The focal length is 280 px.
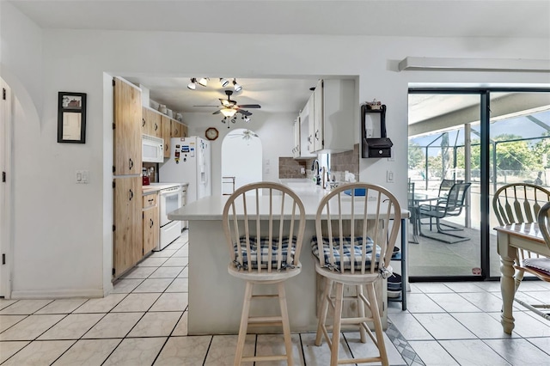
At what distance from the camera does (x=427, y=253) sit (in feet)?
9.71

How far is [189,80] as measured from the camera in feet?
12.2

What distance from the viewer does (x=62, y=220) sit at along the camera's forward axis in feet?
8.16

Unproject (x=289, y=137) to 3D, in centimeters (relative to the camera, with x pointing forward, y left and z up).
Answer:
(583, -29, 94)

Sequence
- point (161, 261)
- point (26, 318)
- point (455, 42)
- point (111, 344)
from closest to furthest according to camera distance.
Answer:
point (111, 344)
point (26, 318)
point (455, 42)
point (161, 261)

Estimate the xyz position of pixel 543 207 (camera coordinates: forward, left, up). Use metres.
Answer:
(1.42, -1.36, -0.12)

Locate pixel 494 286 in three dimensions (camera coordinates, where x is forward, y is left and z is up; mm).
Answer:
(2748, -2152, -1015)

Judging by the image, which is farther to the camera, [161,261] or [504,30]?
[161,261]

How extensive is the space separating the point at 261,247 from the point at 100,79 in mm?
2136

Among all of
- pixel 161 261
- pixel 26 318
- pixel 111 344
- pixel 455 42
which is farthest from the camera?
pixel 161 261

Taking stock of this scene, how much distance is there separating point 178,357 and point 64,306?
1333 millimetres

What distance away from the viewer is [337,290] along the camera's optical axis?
1495mm

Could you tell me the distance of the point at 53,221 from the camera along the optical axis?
248 cm

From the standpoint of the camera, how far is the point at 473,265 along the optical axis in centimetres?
292

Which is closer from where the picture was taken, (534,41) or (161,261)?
(534,41)

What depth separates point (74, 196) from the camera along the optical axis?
2.49 m

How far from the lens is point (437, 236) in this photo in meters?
2.97

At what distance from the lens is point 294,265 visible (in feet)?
5.02

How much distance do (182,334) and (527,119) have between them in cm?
378

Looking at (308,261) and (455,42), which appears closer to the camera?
(308,261)

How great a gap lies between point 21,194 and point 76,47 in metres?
1.38

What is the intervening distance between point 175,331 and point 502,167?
11.1 feet

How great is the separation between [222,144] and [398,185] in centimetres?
400
